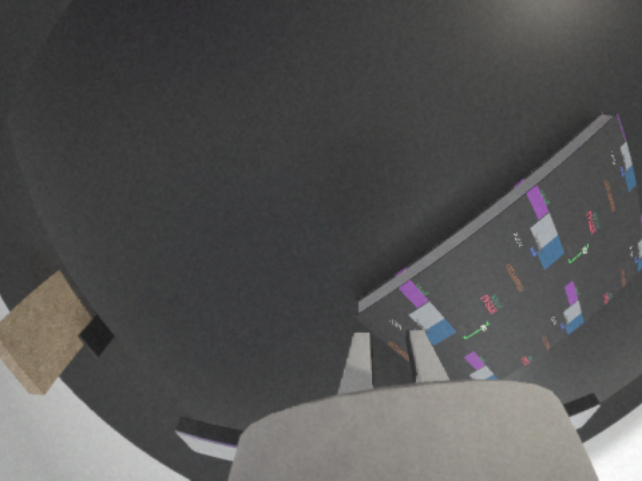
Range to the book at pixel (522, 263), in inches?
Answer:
5.7
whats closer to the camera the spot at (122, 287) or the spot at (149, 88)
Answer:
spot at (149, 88)
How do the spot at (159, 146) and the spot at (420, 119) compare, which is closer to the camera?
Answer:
spot at (420, 119)
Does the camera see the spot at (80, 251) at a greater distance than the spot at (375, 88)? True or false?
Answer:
true
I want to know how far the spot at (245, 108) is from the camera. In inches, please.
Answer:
5.7
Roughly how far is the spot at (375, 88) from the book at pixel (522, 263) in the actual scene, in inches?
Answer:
5.5
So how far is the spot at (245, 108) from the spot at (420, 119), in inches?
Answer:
3.8
